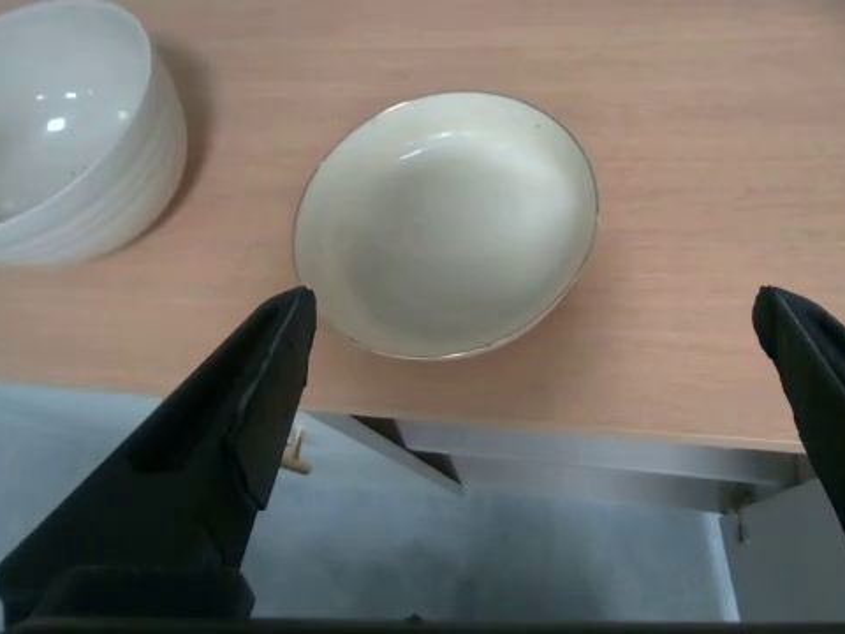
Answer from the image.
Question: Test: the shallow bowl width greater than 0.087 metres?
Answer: Yes

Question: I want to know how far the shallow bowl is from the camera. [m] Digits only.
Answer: 0.283

